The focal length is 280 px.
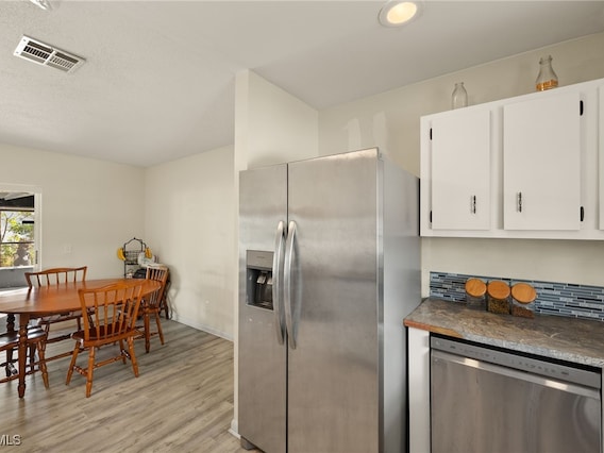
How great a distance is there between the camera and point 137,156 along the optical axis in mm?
4344

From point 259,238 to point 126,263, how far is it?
4.19 metres

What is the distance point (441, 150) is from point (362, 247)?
917mm

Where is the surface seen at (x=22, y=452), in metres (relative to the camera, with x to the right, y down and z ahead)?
(-1.82, 1.47, 1.75)

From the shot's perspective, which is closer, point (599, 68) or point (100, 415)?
point (599, 68)

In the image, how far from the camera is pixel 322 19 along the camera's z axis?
155 centimetres

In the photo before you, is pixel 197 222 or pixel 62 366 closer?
pixel 62 366

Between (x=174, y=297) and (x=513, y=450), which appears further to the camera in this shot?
(x=174, y=297)

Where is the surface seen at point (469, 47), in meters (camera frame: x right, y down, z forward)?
(1.04, -1.12, 1.82)

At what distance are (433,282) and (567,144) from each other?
42.9 inches

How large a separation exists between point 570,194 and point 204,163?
12.9ft

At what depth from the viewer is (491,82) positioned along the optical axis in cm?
198

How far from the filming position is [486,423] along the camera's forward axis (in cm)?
137

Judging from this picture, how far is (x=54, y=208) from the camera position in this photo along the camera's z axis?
13.2ft

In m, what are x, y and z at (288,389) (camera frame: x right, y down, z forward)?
(-0.08, 0.94, 1.63)

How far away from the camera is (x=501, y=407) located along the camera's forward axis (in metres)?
1.34

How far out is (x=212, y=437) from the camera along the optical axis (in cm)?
198

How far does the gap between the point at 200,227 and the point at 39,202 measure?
2.27 m

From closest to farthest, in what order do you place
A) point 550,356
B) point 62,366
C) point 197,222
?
point 550,356, point 62,366, point 197,222

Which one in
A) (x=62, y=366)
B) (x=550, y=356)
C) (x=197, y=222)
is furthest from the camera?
(x=197, y=222)

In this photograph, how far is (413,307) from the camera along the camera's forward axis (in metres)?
1.82

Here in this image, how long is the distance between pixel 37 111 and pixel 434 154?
139 inches

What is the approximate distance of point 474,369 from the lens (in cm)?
140
